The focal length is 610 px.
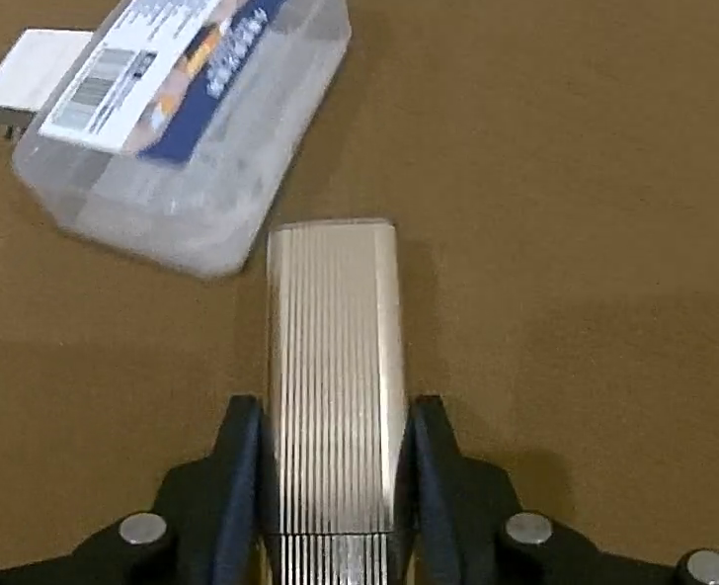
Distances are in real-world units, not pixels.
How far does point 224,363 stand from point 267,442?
22 millimetres

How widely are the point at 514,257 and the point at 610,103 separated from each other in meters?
0.06

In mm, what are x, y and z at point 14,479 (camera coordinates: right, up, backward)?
(-75, -43, -114)

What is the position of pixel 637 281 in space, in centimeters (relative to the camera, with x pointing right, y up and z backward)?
(6.4, 0.2, -13.0)

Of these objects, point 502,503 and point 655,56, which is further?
point 655,56

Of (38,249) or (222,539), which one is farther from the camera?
(38,249)

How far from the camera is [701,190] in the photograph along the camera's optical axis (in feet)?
0.44

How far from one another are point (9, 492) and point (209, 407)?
2.02 inches

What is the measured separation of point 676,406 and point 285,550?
87 millimetres

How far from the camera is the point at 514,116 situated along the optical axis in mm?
149

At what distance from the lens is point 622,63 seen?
153 mm

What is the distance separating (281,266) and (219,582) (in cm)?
6.7

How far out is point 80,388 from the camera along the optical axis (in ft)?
0.40

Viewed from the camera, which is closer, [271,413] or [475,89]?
[271,413]

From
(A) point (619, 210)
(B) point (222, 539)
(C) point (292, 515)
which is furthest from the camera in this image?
(A) point (619, 210)

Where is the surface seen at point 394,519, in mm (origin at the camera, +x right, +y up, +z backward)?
(6, -41, -103)

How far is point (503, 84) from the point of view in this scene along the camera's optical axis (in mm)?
153

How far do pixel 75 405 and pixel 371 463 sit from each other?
0.07m

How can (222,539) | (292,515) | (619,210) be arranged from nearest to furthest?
(222,539), (292,515), (619,210)

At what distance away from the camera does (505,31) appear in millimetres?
161

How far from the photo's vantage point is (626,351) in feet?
0.41

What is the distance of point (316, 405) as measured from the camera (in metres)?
0.11

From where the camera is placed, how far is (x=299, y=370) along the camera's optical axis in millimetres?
115
